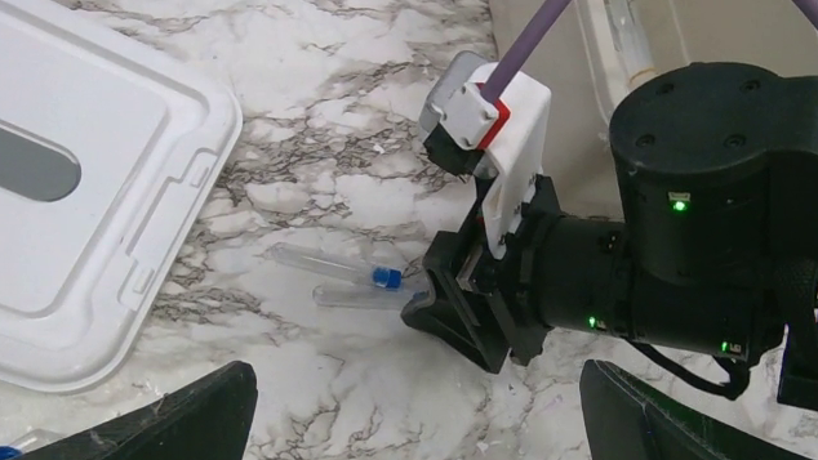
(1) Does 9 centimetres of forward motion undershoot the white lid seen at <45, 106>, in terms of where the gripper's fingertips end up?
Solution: yes
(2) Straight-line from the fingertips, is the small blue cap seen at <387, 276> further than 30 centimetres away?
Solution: no
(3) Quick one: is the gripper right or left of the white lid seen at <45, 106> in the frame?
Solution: right
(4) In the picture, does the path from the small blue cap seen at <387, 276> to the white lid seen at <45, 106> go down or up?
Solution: up
